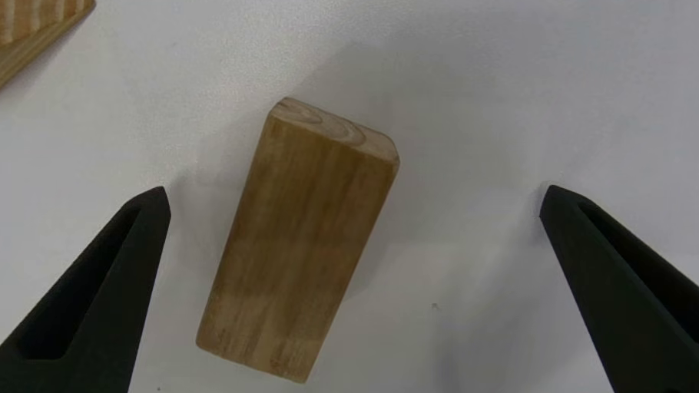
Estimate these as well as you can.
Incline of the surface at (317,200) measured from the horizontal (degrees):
1
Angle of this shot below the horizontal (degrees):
73
